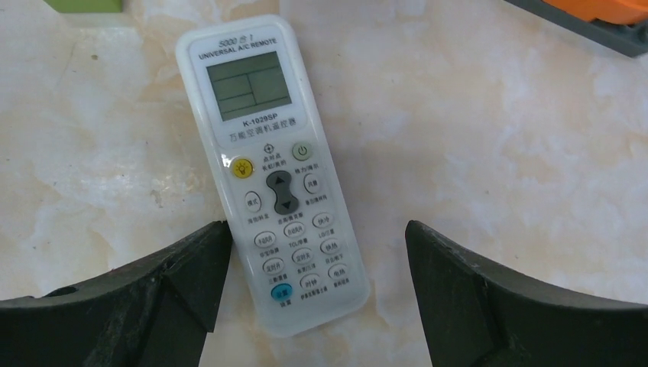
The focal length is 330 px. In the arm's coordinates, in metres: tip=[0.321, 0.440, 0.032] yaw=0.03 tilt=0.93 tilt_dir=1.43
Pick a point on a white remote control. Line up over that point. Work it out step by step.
White remote control: at (275, 176)
Where the gripper would land: (315, 231)
Gap right in the image: about -0.019 m
Gap up in the image: about 0.024 m
Image right, in the arm's axes = (cos(yaw), sin(yaw)) = (cos(0.03), sin(0.03)) = (1.000, 0.030)
Image up, in the arm's axes = (-sin(yaw), cos(yaw)) = (-0.030, 1.000)
Move = gap right * image right + gap up * image up = -0.019 * (1.000, 0.030) + 0.024 * (-0.030, 1.000) = (-0.020, 0.023) m
Goal = tip + move = (0.321, 0.440) + (-0.020, 0.023) = (0.301, 0.463) m
Length of the move = sqrt((-0.020)^2 + 0.023^2) = 0.030 m
Already lined up (within 0.02 m)? 0.030 >= 0.02, so no
